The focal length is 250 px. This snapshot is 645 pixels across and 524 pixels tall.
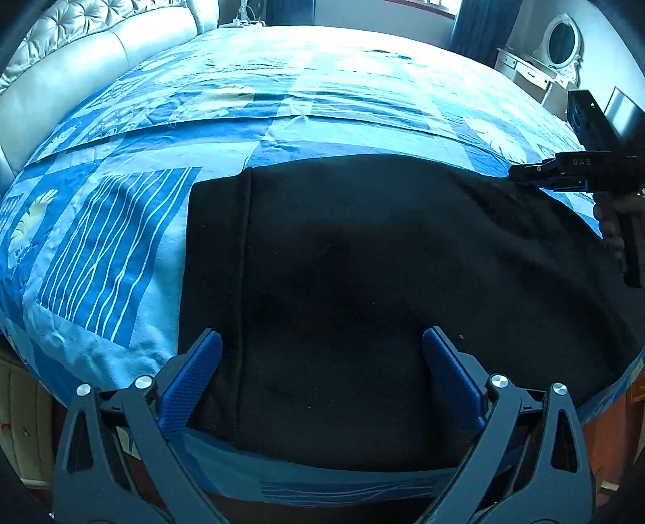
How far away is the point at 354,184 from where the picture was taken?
0.142m

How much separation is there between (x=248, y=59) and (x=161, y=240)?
1.701 ft

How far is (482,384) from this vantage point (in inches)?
2.51

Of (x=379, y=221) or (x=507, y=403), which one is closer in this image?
(x=507, y=403)

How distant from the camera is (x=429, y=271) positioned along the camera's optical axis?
0.119m

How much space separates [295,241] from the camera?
123 millimetres

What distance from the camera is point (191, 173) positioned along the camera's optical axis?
0.184 m

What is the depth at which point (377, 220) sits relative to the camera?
0.423 ft

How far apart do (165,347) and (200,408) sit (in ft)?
0.148

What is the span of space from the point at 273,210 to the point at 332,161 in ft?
0.176

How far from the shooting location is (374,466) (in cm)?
7.6

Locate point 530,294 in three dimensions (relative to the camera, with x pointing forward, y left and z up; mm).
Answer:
(118, -135, -22)

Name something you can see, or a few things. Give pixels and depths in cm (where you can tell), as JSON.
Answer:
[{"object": "oval mirror", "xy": [560, 40]}, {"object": "dark curtain", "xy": [476, 24]}, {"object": "cream tufted headboard", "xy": [100, 48]}, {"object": "blue patterned bedspread", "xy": [161, 120], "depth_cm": 25.1}]

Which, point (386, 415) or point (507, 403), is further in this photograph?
point (386, 415)

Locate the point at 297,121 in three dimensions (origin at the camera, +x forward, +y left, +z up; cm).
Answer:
(23.5, 2.6, 14.7)

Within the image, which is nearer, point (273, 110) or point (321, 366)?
point (321, 366)

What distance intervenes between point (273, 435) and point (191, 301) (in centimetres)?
7.6

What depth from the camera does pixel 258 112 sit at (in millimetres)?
248
